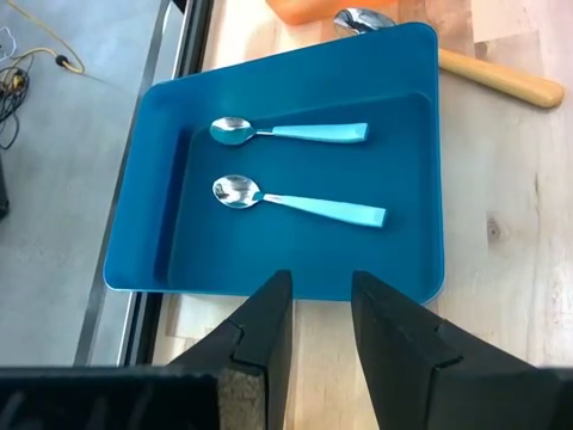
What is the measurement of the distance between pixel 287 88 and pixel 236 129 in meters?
0.06

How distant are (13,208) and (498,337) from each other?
2.34 meters

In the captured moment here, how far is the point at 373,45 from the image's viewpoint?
27.6 cm

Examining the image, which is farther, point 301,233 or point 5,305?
point 5,305

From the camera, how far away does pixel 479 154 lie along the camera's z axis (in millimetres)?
278

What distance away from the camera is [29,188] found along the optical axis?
78.20 inches

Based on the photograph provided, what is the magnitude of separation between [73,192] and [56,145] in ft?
1.18

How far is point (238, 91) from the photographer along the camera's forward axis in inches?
13.36

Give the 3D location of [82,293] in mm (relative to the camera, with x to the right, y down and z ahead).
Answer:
(-851, 327, 1606)

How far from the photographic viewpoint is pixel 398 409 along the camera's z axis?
0.07 m

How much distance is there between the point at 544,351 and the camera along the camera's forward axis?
0.23 meters

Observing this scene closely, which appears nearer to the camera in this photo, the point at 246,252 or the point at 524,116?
the point at 524,116

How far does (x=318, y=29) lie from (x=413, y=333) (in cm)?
36.8

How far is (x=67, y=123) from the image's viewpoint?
201.3 cm

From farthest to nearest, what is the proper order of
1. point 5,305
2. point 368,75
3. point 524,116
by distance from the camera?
1. point 5,305
2. point 368,75
3. point 524,116

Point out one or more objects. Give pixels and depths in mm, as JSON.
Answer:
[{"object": "blue bin", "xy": [142, 238], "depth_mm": 340}]

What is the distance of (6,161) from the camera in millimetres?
2150

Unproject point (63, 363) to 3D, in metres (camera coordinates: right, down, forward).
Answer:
(-0.892, 0.595, 1.531)
